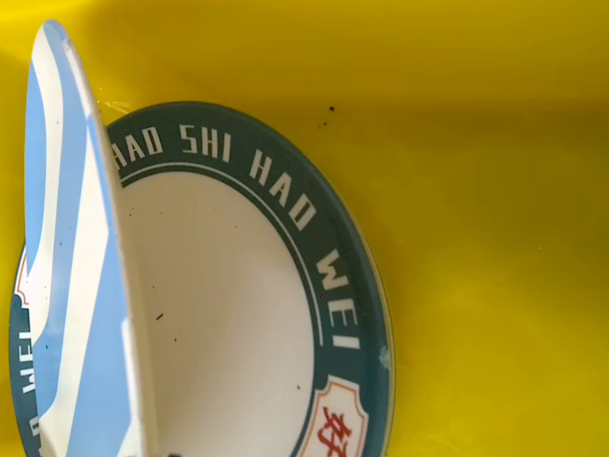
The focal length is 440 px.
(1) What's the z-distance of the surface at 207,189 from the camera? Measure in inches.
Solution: 7.9 inches.
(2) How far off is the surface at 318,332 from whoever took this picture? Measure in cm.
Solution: The surface at 318,332 sits about 17.1 centimeters away.
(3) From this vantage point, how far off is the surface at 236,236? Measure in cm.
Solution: Approximately 19.5 centimeters.
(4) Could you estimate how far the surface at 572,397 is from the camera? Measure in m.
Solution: 0.171 meters from the camera.
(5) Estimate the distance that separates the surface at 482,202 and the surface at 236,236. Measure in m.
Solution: They're about 0.089 meters apart.
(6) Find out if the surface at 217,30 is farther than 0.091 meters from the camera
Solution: Yes
